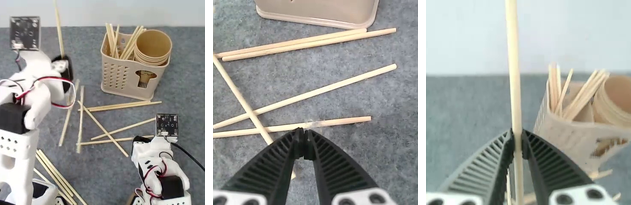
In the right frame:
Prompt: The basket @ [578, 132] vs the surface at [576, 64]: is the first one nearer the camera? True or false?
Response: true

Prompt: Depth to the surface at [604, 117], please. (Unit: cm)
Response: Roughly 26.2 centimeters from the viewpoint.

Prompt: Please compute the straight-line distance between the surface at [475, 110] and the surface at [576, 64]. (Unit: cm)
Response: I'd say 30.4 centimeters.

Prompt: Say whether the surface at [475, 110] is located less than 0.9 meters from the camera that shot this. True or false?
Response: true

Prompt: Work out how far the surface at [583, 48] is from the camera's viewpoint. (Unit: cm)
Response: Roughly 50.2 centimeters.

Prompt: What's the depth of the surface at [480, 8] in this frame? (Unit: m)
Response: About 0.373 meters.

